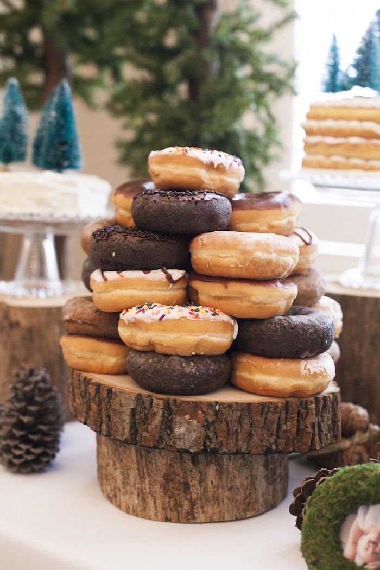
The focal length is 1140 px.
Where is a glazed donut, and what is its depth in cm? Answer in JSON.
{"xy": [176, 330], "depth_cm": 88.9}
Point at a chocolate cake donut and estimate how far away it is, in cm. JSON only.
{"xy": [177, 373], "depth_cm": 89.3}
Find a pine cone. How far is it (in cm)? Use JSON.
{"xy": [306, 493], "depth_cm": 88.4}
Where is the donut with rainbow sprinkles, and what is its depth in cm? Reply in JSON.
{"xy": [195, 169], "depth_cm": 94.8}
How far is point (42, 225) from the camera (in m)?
1.235
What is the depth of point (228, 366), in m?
0.921
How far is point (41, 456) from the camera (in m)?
1.051
